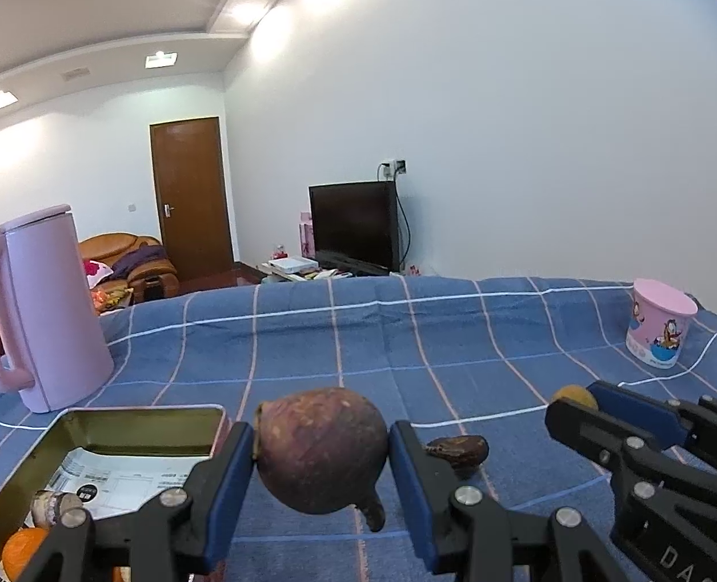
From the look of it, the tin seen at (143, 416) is 20.1 centimeters from the camera.
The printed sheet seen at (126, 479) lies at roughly 18.0 centimeters from the camera.
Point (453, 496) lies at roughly 7.2 centimeters from the camera.
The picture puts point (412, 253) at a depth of 175.4 centimeters.
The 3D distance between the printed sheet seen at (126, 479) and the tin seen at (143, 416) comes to 5.1 centimeters.
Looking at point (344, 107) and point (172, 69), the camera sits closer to point (344, 107).
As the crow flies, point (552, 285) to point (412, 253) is 134.7 centimeters.
